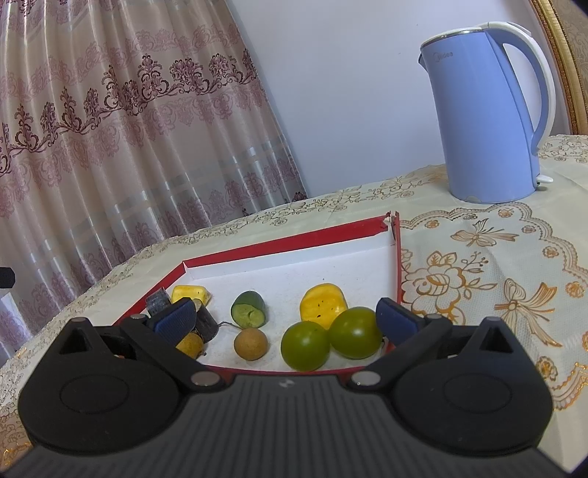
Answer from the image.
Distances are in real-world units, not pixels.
pixel (205, 45) → pixel (316, 69) length:
56.7cm
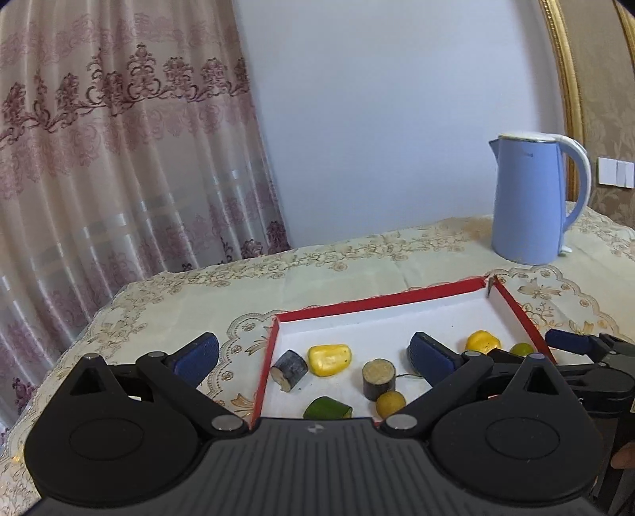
pixel (220, 168) → pixel (227, 37) length:
65.0cm
